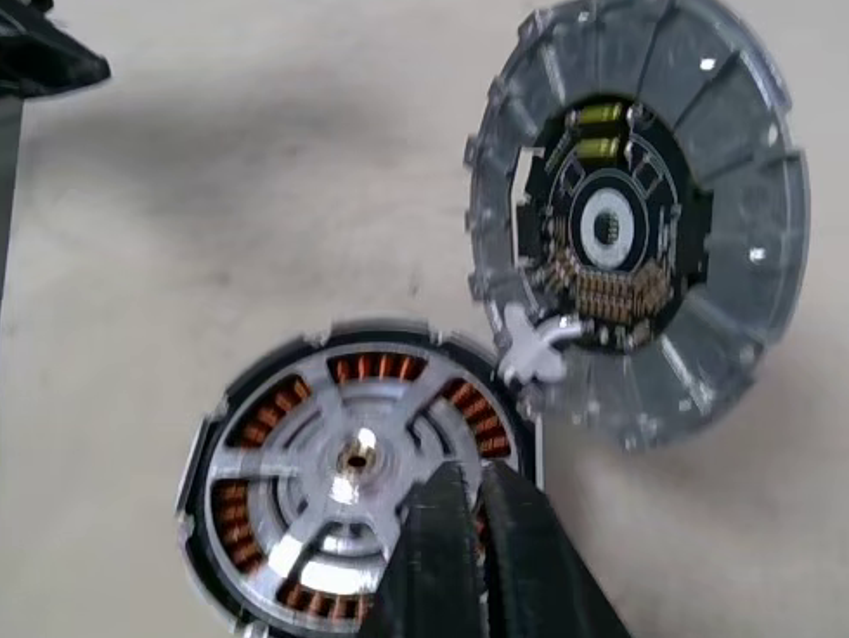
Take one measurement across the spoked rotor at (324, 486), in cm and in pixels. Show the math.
Physical size ≈ 8.8 cm
Endpoints: (210, 598), (472, 343)
Size in the image = √((472 - 210)² + (598 - 343)²) = 366 px
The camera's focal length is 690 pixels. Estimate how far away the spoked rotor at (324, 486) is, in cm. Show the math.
Distance from the camera = focal length × physical size / size in the image = 690 × 8.8 / 366 = 16.6 cm
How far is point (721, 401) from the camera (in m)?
0.12
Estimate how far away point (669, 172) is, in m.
0.12
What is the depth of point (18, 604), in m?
0.18
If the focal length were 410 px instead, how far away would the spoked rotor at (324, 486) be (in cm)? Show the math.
Distance from the camera = focal length × physical size / size in the image = 410 × 8.8 / 366 = 9.9 cm
